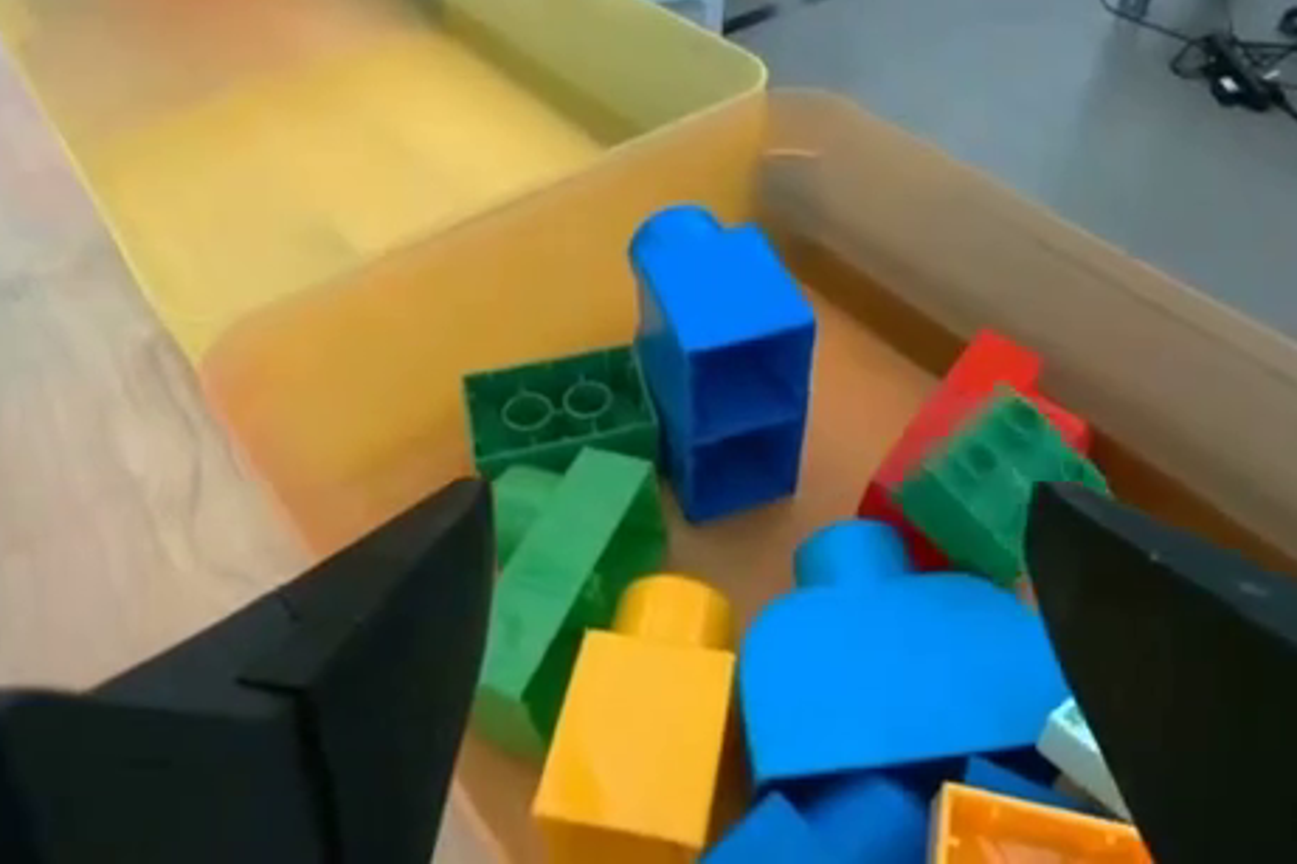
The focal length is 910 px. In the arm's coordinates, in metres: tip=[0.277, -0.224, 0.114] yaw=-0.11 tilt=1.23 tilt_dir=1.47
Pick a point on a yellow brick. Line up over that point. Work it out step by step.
Yellow brick: pixel (631, 778)
Spot straight below the gripper: (750, 814)
Offset right in the image ≈ -0.022 m
Offset up in the image ≈ 0.007 m
Image right, in the arm's axes = (cos(yaw), sin(yaw)) = (cos(-0.11), sin(-0.11)) = (0.994, -0.110)
Image up, in the arm's axes = (-sin(yaw), cos(yaw)) = (0.110, 0.994)
Move = offset right × image right + offset up × image up = -0.022 × (0.994, -0.110) + 0.007 × (0.110, 0.994) = (-0.021, 0.009) m
New position = tip + move = (0.277, -0.224) + (-0.021, 0.009) = (0.256, -0.215) m
Distance to move = √((-0.021)² + 0.009²) = 0.023 m
Lined up before moving (within 0.02 m)? 0.023 ≥ 0.02, so no
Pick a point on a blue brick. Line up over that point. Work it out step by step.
Blue brick: pixel (856, 823)
Spot straight below the gripper: (750, 814)
Offset right in the image ≈ 0.019 m
Offset up in the image ≈ 0.000 m
Image right, in the arm's axes = (cos(yaw), sin(yaw)) = (cos(-0.11), sin(-0.11)) = (0.994, -0.110)
Image up, in the arm's axes = (-sin(yaw), cos(yaw)) = (0.110, 0.994)
Move = offset right × image right + offset up × image up = 0.019 × (0.994, -0.110) + 0.000 × (0.110, 0.994) = (0.019, -0.002) m
New position = tip + move = (0.277, -0.224) + (0.019, -0.002) = (0.296, -0.226) m
Distance to move = √(0.019² + (-0.002)²) = 0.019 m
Lined up before moving (within 0.02 m)? 0.019 < 0.02, so yes
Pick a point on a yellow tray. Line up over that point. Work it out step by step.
Yellow tray: pixel (324, 71)
Spot straight below the gripper: (750, 814)
Offset right in the image ≈ -0.179 m
Offset up in the image ≈ 0.333 m
Image right, in the arm's axes = (cos(yaw), sin(yaw)) = (cos(-0.11), sin(-0.11)) = (0.994, -0.110)
Image up, in the arm's axes = (-sin(yaw), cos(yaw)) = (0.110, 0.994)
Move = offset right × image right + offset up × image up = -0.179 × (0.994, -0.110) + 0.333 × (0.110, 0.994) = (-0.141, 0.351) m
New position = tip + move = (0.277, -0.224) + (-0.141, 0.351) = (0.136, 0.127) m
Distance to move = √((-0.141)² + 0.351²) = 0.378 m
Lined up before moving (within 0.02 m)? 0.378 ≥ 0.02, so no
